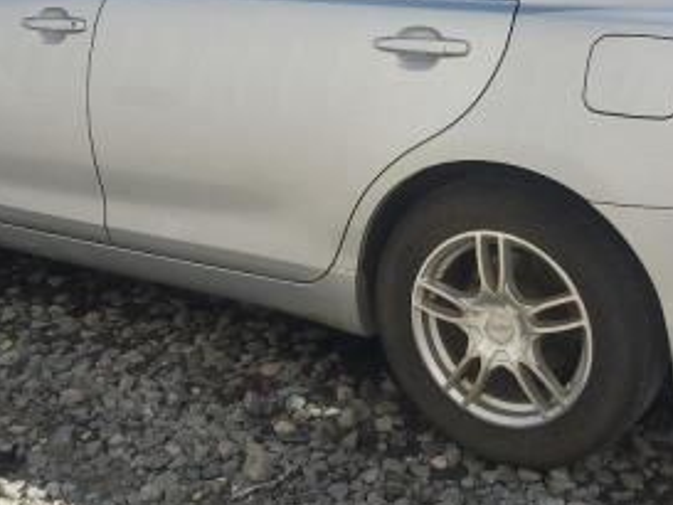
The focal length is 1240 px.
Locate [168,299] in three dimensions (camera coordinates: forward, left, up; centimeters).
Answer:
(416, 55, -15)

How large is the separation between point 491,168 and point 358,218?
15.5 inches

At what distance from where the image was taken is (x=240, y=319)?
399 centimetres

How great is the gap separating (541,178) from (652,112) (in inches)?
12.2

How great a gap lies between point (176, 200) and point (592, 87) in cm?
126

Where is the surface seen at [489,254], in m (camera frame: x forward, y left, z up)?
(2.95, -0.36, 0.00)

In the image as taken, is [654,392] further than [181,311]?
No

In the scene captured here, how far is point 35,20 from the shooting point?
3614mm

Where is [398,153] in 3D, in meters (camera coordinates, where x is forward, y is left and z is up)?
(2.96, -0.15, 0.24)

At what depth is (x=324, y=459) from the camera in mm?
3204

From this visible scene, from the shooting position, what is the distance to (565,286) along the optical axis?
9.45ft

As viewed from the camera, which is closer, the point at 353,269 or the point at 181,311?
the point at 353,269

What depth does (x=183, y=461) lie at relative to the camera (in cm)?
322

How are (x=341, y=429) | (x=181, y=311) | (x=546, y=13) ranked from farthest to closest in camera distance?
(x=181, y=311) → (x=341, y=429) → (x=546, y=13)

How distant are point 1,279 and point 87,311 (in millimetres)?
456

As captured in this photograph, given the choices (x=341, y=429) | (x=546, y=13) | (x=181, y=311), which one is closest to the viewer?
(x=546, y=13)

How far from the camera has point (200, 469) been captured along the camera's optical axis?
10.5 feet

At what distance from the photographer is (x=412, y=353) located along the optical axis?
3.13 meters

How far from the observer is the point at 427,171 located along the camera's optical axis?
297 centimetres

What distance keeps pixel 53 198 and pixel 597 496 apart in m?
1.78

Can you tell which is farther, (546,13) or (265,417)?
(265,417)

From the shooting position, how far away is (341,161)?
307 centimetres

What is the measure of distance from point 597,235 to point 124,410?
1.44m
